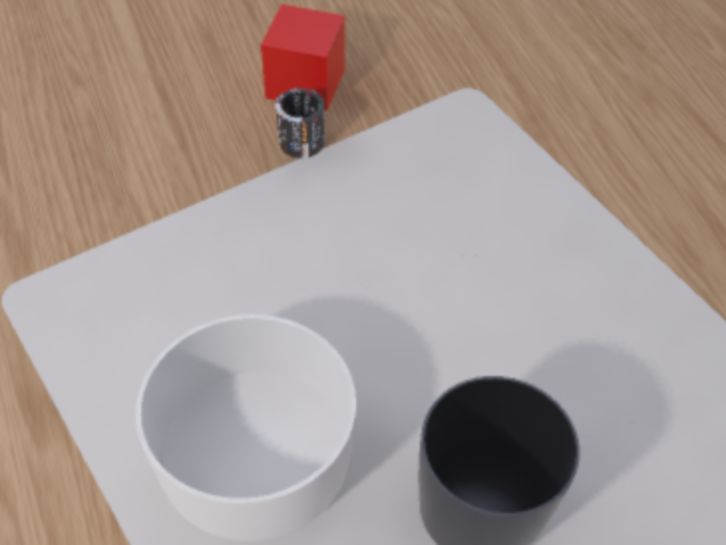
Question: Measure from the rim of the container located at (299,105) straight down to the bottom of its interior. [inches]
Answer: 1.3

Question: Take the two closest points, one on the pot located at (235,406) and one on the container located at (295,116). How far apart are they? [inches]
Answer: 7.2

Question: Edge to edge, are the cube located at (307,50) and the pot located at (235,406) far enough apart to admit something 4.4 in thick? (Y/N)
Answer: Y

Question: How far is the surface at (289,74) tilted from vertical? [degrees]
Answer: 0

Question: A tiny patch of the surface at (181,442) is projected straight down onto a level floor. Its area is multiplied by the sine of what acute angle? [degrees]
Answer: 90

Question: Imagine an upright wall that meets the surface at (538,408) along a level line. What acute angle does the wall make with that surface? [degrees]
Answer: 2

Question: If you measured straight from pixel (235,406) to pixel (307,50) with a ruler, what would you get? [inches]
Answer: 10.9

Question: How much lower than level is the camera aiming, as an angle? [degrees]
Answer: 51

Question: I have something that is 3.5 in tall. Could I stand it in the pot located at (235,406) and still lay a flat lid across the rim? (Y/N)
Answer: N

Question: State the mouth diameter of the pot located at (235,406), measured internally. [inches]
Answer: 4.4

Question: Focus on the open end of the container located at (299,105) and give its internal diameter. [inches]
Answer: 1.1

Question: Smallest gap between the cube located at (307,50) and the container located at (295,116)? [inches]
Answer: 0.9

